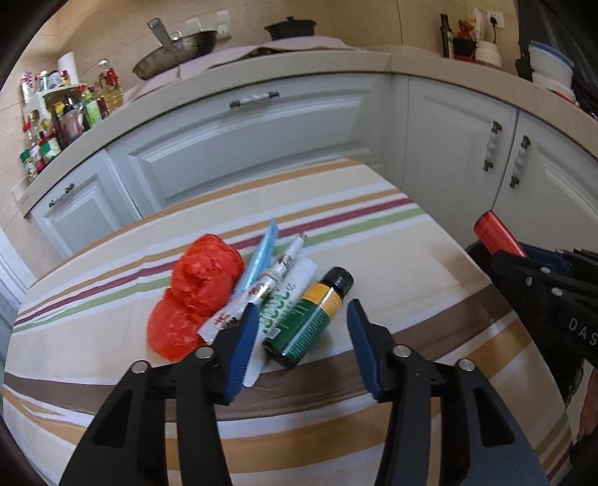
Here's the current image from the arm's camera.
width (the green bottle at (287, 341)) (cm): 2
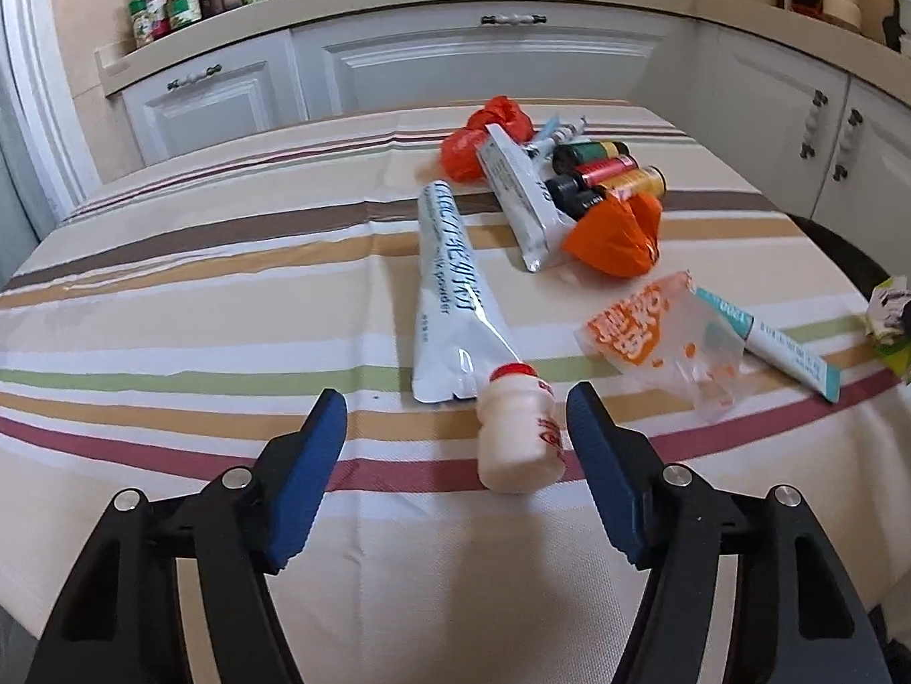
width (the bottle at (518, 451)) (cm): 2
